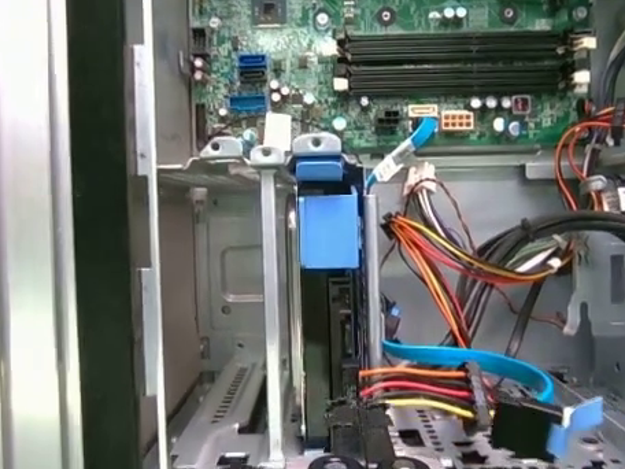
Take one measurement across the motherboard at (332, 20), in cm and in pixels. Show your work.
Real span ≈ 24.7 cm
Opposite edges: (192, 20), (590, 20)
Span in the image = 590 − 192 = 398 px
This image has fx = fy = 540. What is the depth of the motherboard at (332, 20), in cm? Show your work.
Distance = focal length × real span ÷ span in the image = 540 × 24.7 ÷ 398 = 33.5 cm
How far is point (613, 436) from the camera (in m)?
0.255
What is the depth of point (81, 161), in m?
0.182
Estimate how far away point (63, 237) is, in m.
0.362
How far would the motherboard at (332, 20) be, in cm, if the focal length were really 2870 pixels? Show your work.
Distance = focal length × real span ÷ span in the image = 2870 × 24.7 ÷ 398 = 178.1 cm
